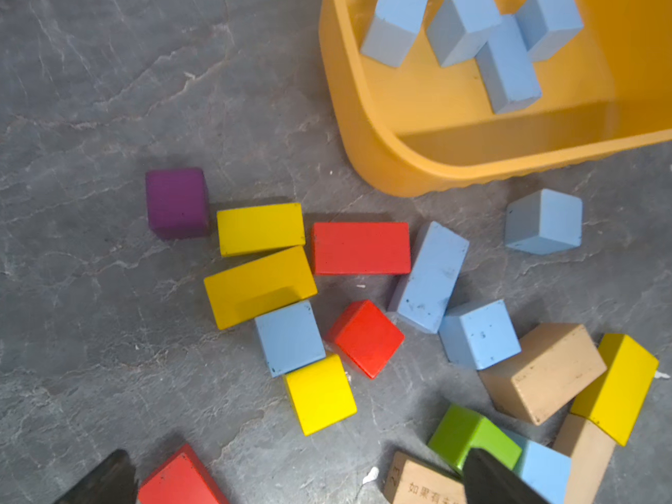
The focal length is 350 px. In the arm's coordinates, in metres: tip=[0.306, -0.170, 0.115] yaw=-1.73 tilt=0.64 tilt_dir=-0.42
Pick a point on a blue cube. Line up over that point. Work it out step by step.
Blue cube: pixel (289, 336)
Where the gripper would land: (263, 380)
Gap right in the image ≈ 0.011 m
Gap up in the image ≈ 0.024 m
Image right, in the arm's axes = (cos(yaw), sin(yaw)) = (cos(-1.73), sin(-1.73)) = (-0.159, -0.987)
Image up, in the arm's axes = (-sin(yaw), cos(yaw)) = (0.987, -0.159)
Move = gap right × image right + gap up × image up = 0.011 × (-0.159, -0.987) + 0.024 × (0.987, -0.159) = (0.022, -0.015) m
Target = tip + move = (0.306, -0.170) + (0.022, -0.015) = (0.328, -0.185) m
Length of the move = √(0.022² + (-0.015)²) = 0.027 m
Lined up before moving (within 0.02 m)? 0.027 ≥ 0.02, so no
